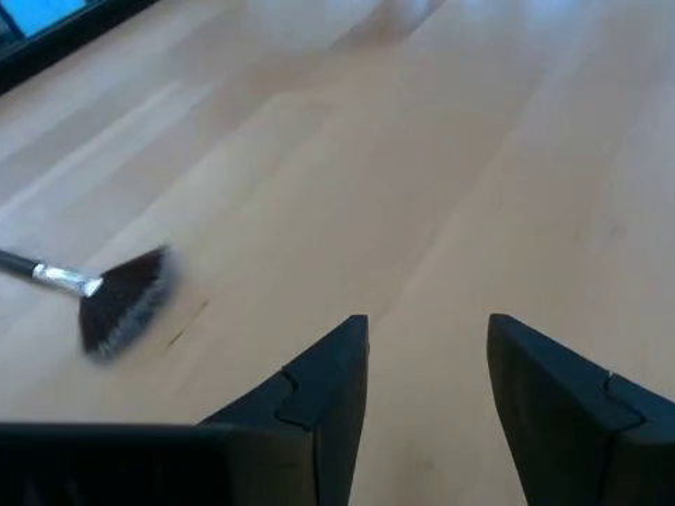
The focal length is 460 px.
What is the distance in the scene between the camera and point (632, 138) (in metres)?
0.188

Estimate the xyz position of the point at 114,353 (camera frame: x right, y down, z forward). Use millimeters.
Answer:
(-84, 38, 178)

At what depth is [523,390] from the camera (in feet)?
0.271

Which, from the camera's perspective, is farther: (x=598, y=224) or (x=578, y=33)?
(x=578, y=33)

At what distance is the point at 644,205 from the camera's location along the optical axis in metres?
0.163

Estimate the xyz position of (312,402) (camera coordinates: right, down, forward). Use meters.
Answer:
(-0.004, 0.022, 0.068)

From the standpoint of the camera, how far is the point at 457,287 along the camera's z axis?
160 mm

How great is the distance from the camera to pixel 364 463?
0.423 ft

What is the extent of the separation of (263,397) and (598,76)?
0.238 meters

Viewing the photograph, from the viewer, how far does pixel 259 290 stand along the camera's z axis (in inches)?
7.16

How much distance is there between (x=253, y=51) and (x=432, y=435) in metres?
0.294

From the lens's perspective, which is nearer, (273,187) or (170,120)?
(273,187)

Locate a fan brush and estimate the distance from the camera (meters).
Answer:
(110,294), 0.190 meters

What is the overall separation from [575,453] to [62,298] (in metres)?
0.208

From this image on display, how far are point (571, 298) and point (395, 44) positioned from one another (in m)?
0.212

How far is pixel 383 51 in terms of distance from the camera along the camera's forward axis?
288mm

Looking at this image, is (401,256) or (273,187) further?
(273,187)

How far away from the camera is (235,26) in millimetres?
368
